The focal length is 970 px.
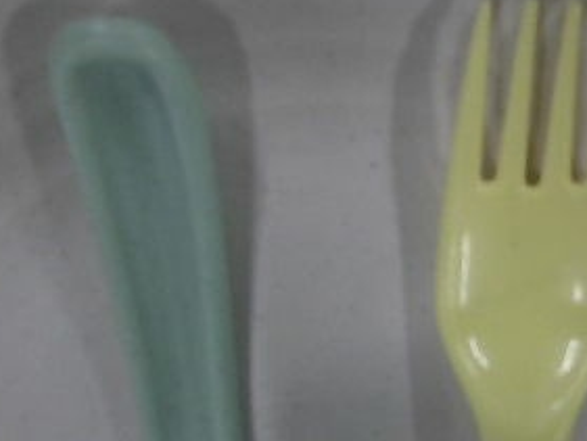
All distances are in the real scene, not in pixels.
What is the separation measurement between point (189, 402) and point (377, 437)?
0.090 ft

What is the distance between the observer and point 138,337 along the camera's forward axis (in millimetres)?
137

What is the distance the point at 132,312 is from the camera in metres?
0.136

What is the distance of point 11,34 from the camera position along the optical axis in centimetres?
12.2

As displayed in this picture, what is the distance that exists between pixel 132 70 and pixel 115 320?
1.38 inches

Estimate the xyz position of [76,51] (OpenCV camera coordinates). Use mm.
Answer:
(-26, -20, 125)

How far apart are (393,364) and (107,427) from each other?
42mm

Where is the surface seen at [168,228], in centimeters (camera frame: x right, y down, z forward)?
(-1.6, 0.1, 13.3)

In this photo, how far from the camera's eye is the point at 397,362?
137mm

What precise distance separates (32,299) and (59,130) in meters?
0.025

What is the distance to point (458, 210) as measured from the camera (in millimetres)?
129

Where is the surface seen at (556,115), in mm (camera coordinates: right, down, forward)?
(34, -14, 124)

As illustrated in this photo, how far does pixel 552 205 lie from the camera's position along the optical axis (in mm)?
127

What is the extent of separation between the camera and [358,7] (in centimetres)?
12.4

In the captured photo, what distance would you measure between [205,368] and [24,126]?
0.039m

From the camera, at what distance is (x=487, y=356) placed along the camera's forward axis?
0.427 ft

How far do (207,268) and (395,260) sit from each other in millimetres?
26

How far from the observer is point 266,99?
0.131m
